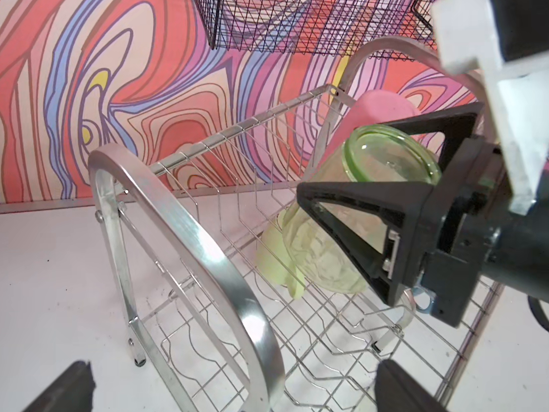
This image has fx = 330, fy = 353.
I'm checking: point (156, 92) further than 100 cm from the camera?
no
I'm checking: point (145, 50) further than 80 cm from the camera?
no
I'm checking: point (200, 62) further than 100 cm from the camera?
no
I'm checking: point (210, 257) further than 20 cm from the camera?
no
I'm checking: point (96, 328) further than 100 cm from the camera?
no
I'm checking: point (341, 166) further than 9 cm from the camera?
yes
